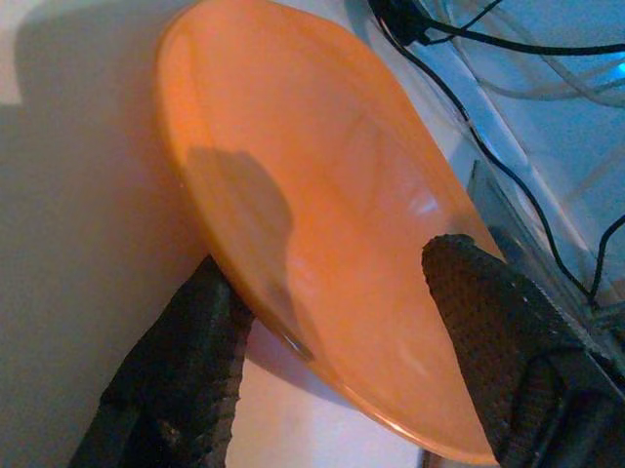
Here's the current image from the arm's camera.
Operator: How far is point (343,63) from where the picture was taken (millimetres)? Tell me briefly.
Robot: Point (343,63) sits 215 mm from the camera.
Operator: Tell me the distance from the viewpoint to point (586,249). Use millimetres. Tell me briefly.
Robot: Looking through the camera, point (586,249) is about 456 mm away.
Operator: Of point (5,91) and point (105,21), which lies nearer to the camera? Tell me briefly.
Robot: Point (5,91) and point (105,21) differ in depth, and the closer of them is point (5,91).
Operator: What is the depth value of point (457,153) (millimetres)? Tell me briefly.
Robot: From the lens, point (457,153) is about 369 mm away.
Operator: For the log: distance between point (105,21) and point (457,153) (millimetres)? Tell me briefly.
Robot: Point (105,21) and point (457,153) sit about 315 mm from each other.
